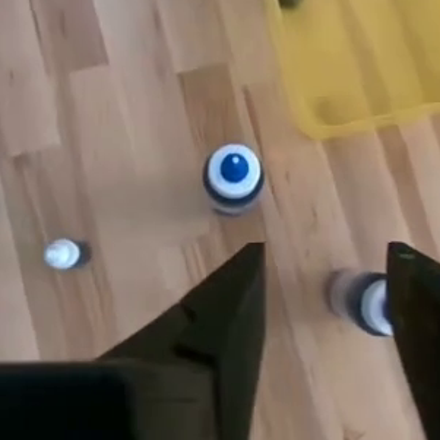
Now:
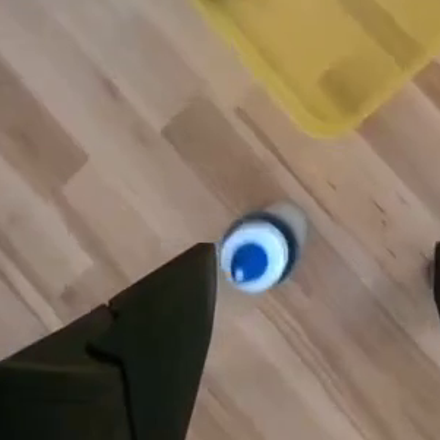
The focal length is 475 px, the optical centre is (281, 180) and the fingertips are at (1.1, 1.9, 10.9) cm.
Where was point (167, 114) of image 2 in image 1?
[190, 64]
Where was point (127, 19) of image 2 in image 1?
out of view
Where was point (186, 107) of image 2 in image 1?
[208, 66]
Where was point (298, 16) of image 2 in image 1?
[322, 49]
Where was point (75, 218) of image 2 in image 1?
[66, 101]
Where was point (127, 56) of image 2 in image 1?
[184, 7]
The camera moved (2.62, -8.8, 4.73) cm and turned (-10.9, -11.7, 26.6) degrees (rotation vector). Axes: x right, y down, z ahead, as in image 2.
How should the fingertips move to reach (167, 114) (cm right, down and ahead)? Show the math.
Same point in image 1: (190, 64)
Lens distortion: small
With the camera's turn undone = (190, 64) rotated by (10.9, 11.7, -26.6) degrees = (218, 4)
Disparity in y = 4 − 114 = -110 px
Pixels from centre = 4 − 180 = -176 px
Depth = (focal length × move down − pixels from centre × move ahead) / disparity = (475 × (-8.8) − (-176) × 4.73) / (-110) = (-4180 − (-832.48)) / (-110) = -3347.52 / (-110) = 30.4 cm
Right of the camera = (x − centre x) × depth / focal length = (167 − 281) × 30.4 / 475 = -7.3 cm
Down from the camera = (y − centre y) × depth / focal length = (114 − 180) × 30.4 / 475 = -4.2 cm
From the fingertips = (right, down, depth) − fingertips = (-7.3, -4.2, 30.4) − (1.1, 1.9, 10.9) = (-8.4, -6.1, 19.5) cm
Would the fingertips close on that exact spot? no
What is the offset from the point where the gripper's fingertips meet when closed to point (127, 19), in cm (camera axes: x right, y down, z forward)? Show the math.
Same point in image 1: out of view, so can't triangulate
Depth by eye ≈ 30.5 cm
Right of the camera = (x − centre x) × depth / focal length = (127 − 281) × 30.5 / 475 = -9.9 cm
Down from the camera = (y − centre y) × depth / focal length = (19 − 180) × 30.5 / 475 = -10.3 cm
From the fingertips = (right, down, depth) − fingertips = (-9.9, -10.3, 30.5) − (1.1, 1.9, 10.9) = (-11.0, -12.2, 19.6) cm
Would the fingertips close on that exact spot? no
